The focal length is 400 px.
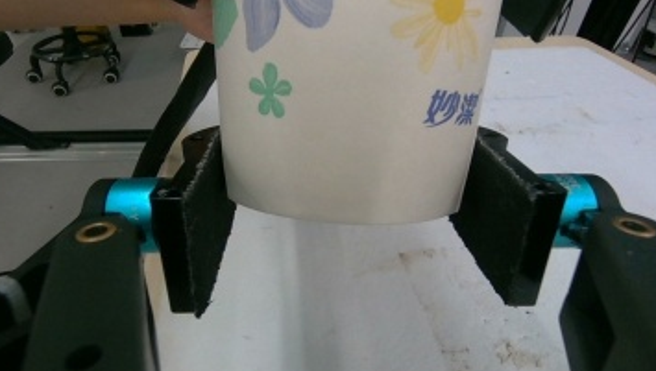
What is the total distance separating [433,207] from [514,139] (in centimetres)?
31.1

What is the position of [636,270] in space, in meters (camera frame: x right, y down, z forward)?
(0.048, 0.013, 0.064)

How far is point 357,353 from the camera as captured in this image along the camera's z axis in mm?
198

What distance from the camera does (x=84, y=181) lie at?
133.8 centimetres

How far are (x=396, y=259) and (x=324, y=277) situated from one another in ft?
0.15

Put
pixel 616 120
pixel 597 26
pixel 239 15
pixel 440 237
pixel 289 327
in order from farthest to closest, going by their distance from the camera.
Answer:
pixel 597 26 → pixel 616 120 → pixel 440 237 → pixel 289 327 → pixel 239 15

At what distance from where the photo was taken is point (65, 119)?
65.04 inches

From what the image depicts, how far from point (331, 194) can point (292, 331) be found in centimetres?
14.9

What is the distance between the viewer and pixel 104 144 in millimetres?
1489

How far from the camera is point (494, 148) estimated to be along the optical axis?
0.296ft

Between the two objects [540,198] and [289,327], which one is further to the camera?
[289,327]

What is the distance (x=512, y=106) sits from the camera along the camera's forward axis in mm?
406

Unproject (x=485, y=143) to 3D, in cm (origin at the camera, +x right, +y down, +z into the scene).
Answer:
(3.5, -1.0, 9.2)

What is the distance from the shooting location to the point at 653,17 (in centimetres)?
251.3

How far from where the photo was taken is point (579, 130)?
1.229ft

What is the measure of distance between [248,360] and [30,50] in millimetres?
2712

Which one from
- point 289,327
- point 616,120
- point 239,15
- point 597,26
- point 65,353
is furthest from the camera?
point 597,26

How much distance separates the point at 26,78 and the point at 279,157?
245.2 cm

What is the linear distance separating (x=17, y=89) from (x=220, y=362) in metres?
2.26

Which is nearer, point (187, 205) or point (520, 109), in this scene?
point (187, 205)

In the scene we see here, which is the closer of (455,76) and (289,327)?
(455,76)

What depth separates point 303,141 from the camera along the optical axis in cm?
7.3

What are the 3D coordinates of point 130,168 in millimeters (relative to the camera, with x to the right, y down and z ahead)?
(-712, -60, 1403)
